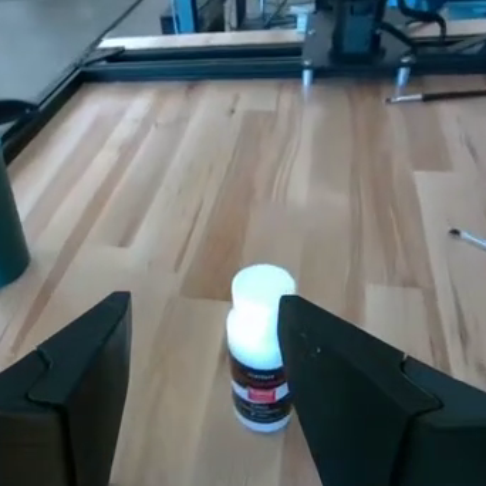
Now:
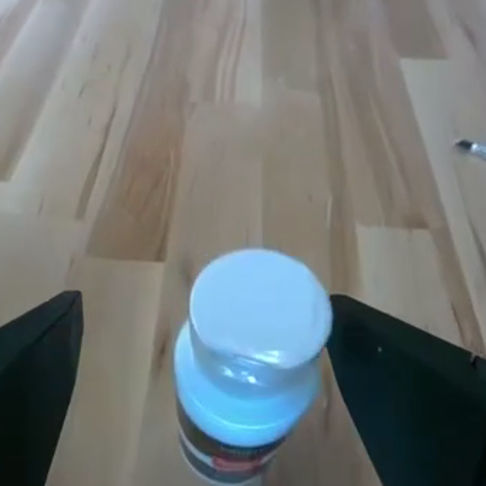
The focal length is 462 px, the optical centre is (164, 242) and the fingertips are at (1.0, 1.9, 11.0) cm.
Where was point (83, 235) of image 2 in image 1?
[177, 283]
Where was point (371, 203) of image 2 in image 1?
[379, 270]
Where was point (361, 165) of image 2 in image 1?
[375, 244]
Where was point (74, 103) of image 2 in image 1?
[174, 199]
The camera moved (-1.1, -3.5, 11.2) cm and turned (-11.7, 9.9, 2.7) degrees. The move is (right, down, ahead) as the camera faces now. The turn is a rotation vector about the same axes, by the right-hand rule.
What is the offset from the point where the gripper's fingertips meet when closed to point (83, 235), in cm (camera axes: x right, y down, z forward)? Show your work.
In image 1: (177, 283)
Lens distortion: small
Corrected for the turn = (177, 283) rotated by (11.7, -9.9, -2.7) degrees = (96, 189)
Shift in y = 189 − 235 = -46 px
Pixels from centre = 189 − 242 = -53 px
Depth = (focal length × move down − pixels from centre × move ahead) ÷ shift = (462 × (-3.5) − (-53) × 11.2) ÷ (-46) = (-1617 − (-593.6)) ÷ (-46) = -1023.4 ÷ (-46) = 22.2 cm
Right of the camera = (x − centre x) × depth ÷ focal length = (83 − 164) × 22.2 ÷ 462 = -3.9 cm
Down from the camera = (y − centre y) × depth ÷ focal length = (235 − 242) × 22.2 ÷ 462 = -0.3 cm
Offset = (right, down, depth) − fingertips = (-3.9, -0.3, 22.2) − (1.0, 1.9, 11.0) = (-4.9, -2.2, 11.2) cm
Between the fingers? no
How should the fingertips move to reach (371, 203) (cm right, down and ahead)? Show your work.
In image 1: (379, 270)
Lens distortion: small
Corrected for the turn = (379, 270) rotated by (11.7, -9.9, -2.7) degrees = (289, 168)
Shift in x = 289 − 371 = -82 px
Pixels from centre = 289 − 164 = 125 px
Depth = (focal length × move right − pixels from centre × move ahead) ÷ shift = (462 × (-1.1) − 125 × 11.2) ÷ (-82) = (-508.2 − 1400) ÷ (-82) = -1908.2 ÷ (-82) = 23.3 cm
Right of the camera = (x − centre x) × depth ÷ focal length = (371 − 164) × 23.3 ÷ 462 = 10.4 cm
Down from the camera = (y − centre y) × depth ÷ focal length = (203 − 242) × 23.3 ÷ 462 = -2.0 cm
Offset = (right, down, depth) − fingertips = (10.4, -2.0, 23.3) − (1.0, 1.9, 11.0) = (9.4, -3.9, 12.3) cm
Between the fingers? no
